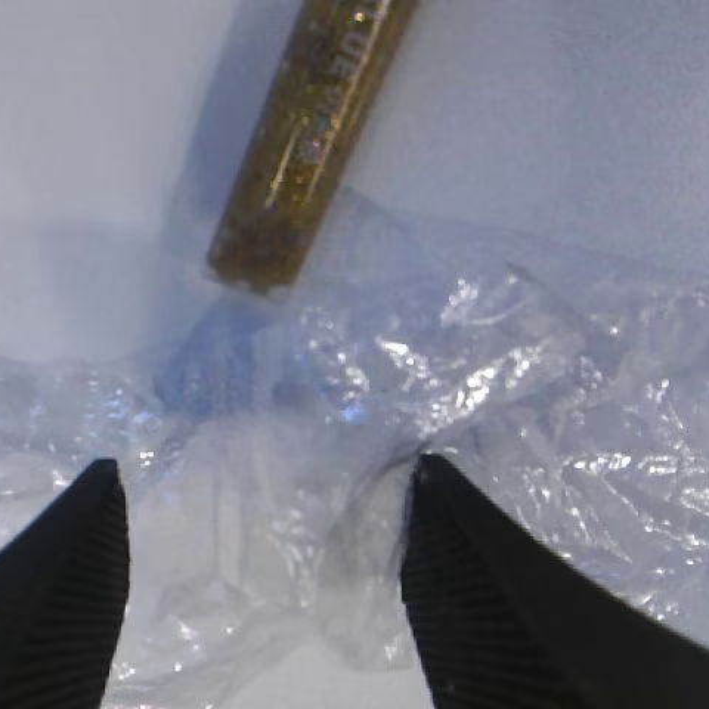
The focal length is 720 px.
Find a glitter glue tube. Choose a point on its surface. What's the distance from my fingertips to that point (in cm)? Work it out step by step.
Where the fingertips would meet: pixel (262, 479), depth ≈ 12.1 cm
Glitter glue tube: pixel (312, 133), depth ≈ 9.9 cm
Ahead = object depth − fingertip depth = 9.9 − 12.1 = -2.2 cm
Right of the fingertips ≈ 0.7 cm
Down from the fingertips ≈ -5.2 cm
Distance = √(ahead² + right² + down²) = √((-2.2)² + 0.7² + (-5.2)²) = 5.7 cm
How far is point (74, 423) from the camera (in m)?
0.130
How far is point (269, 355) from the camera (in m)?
0.125
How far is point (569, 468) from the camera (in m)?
0.136
